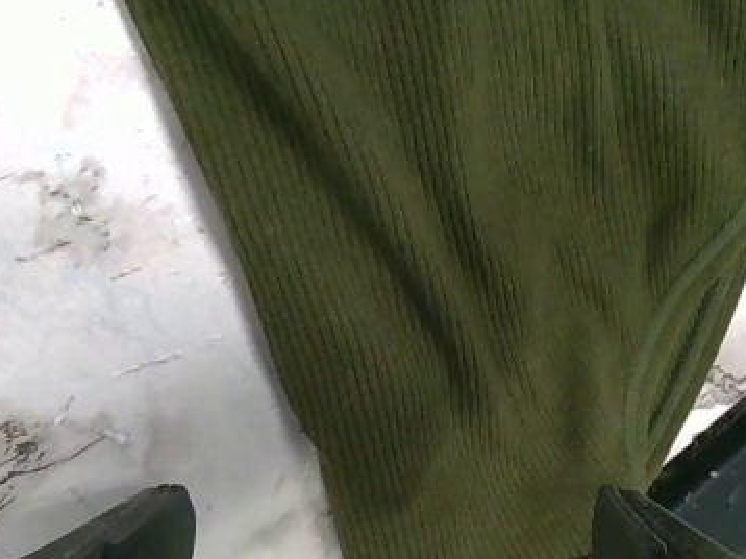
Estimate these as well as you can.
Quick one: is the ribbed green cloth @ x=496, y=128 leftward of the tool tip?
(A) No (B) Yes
(A) No
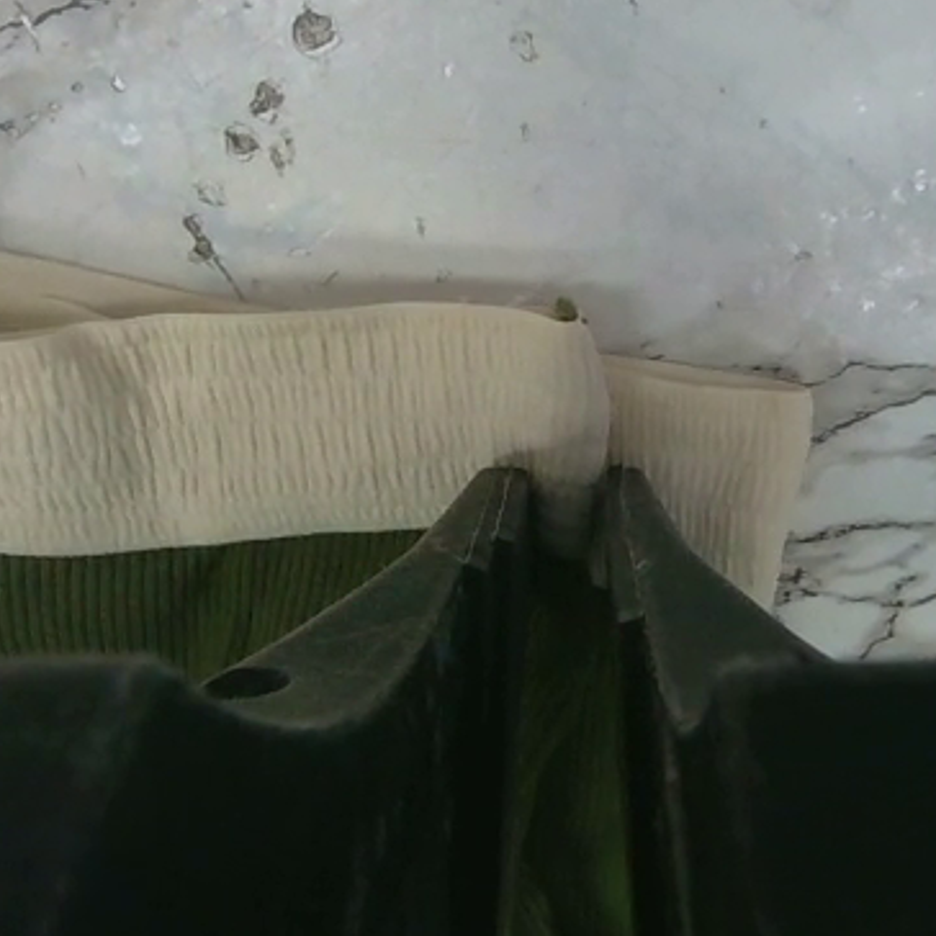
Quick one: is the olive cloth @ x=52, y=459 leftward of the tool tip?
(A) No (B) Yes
(B) Yes
